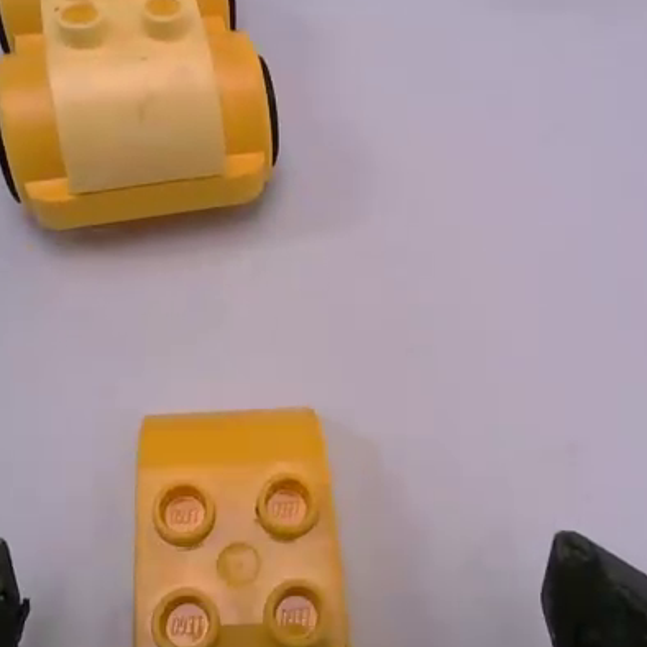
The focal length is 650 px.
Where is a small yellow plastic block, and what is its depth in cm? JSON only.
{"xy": [240, 621], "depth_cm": 9.1}
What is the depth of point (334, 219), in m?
0.158
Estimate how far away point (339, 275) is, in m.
0.150
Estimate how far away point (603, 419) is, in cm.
13.5
